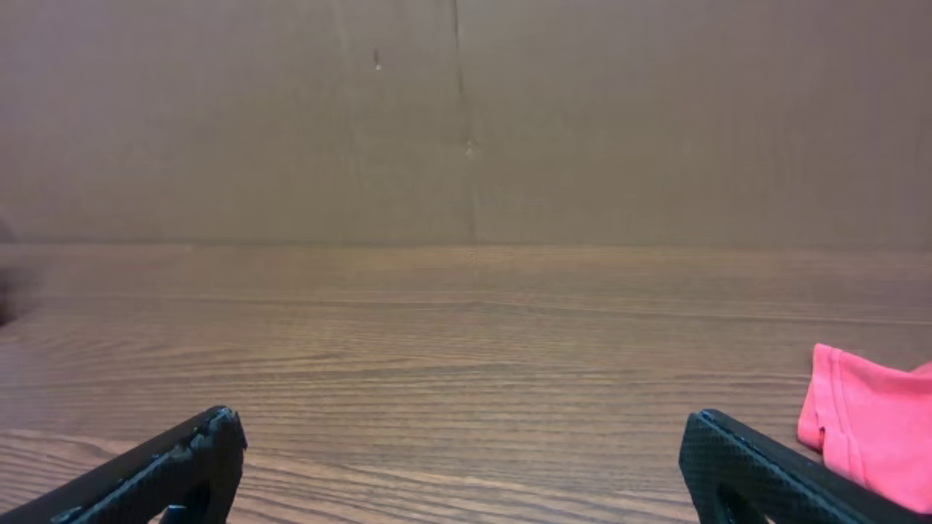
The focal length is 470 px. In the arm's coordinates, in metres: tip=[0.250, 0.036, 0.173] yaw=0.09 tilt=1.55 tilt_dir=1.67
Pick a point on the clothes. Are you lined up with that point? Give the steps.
Clothes: at (870, 438)
Spot straight below the gripper: below the image
Gap right in the image ≈ 0.249 m
Gap up in the image ≈ 0.152 m
Image right, in the arm's axes = (cos(yaw), sin(yaw)) = (cos(0.09), sin(0.09)) = (0.996, 0.090)
Image up, in the arm's axes = (-sin(yaw), cos(yaw)) = (-0.090, 0.996)
Move = gap right * image right + gap up * image up = 0.249 * (0.996, 0.090) + 0.152 * (-0.090, 0.996) = (0.234, 0.174) m
New position = tip + move = (0.250, 0.036) + (0.234, 0.174) = (0.484, 0.210) m
Distance to move = sqrt(0.234^2 + 0.174^2) = 0.292 m
Lined up (within 0.02 m)? 0.292 >= 0.02, so no
